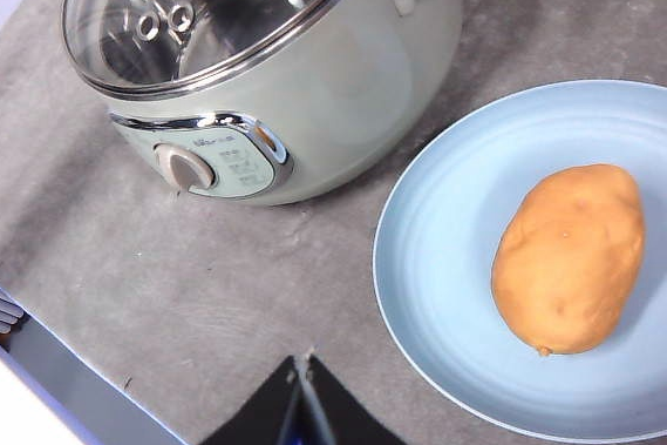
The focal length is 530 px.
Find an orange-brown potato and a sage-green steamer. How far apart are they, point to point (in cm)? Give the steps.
Orange-brown potato: pixel (570, 272), depth: about 23.3 cm
Sage-green steamer: pixel (315, 105), depth: about 28.7 cm
Gap across the image: about 14.3 cm
Depth gap = 28.7 - 23.3 = 5.4 cm
Total distance = sqrt(gap across the image^2 + depth gap^2) = sqrt(14.3^2 + 5.4^2) = 15.3 cm
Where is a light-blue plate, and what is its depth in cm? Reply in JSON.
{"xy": [444, 269], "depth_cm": 31.5}
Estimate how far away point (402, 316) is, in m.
0.303
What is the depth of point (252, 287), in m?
0.374
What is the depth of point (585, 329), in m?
0.237
